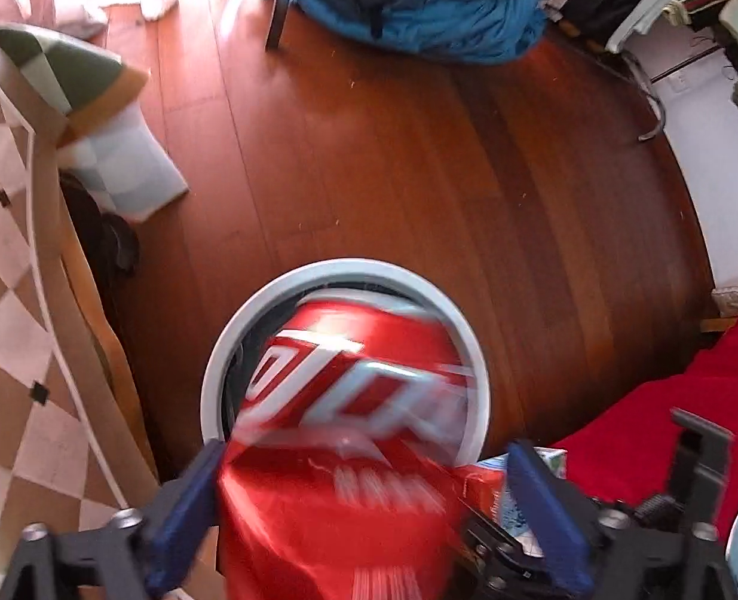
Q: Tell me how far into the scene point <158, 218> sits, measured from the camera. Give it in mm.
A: 504
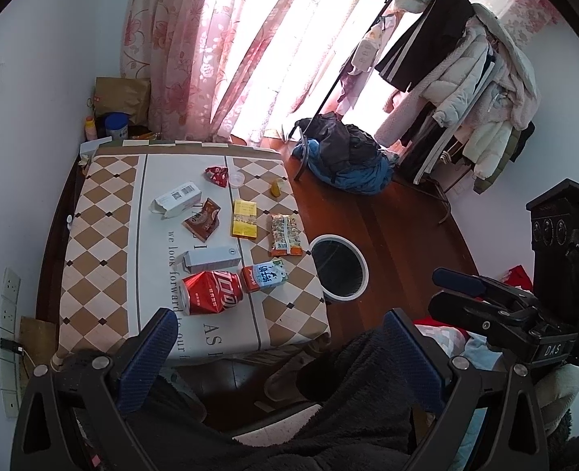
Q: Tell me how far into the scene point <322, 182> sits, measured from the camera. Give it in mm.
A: 1497
